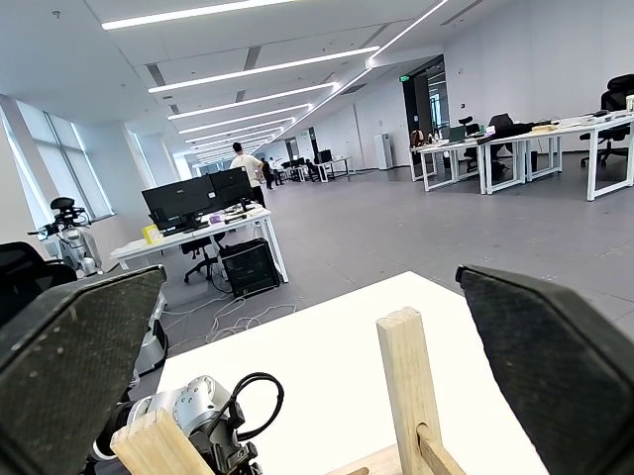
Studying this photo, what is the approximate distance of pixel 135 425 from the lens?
8.52 inches

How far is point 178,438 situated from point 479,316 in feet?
0.746

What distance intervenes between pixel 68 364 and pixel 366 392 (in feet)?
1.617

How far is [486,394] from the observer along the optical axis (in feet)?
1.398

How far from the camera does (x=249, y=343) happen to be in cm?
71.7

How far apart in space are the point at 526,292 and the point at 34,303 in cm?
10.8

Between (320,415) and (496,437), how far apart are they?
0.242 m

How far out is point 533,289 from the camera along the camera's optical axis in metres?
0.065

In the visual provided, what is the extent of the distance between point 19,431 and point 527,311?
102 mm

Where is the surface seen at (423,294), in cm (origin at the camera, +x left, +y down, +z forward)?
(-26.7, 9.0, 72.4)

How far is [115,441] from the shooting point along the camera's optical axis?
208 mm

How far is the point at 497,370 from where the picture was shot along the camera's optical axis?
0.262ft

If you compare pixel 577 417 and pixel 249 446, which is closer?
pixel 577 417

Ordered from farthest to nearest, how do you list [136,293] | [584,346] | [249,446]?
[249,446] > [136,293] > [584,346]

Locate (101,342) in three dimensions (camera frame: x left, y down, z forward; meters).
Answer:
(0.051, 0.021, 0.073)

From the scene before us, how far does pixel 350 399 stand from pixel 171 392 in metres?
0.276

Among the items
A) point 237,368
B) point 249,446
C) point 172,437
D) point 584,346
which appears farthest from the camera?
point 237,368

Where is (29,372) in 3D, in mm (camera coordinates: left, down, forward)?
(54, 22, 56)

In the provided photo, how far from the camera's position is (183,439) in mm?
221

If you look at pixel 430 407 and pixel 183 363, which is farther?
pixel 183 363

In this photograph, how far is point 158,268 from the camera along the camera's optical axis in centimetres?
8.4

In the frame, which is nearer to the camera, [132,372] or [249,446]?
[132,372]

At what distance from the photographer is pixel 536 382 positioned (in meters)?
0.065
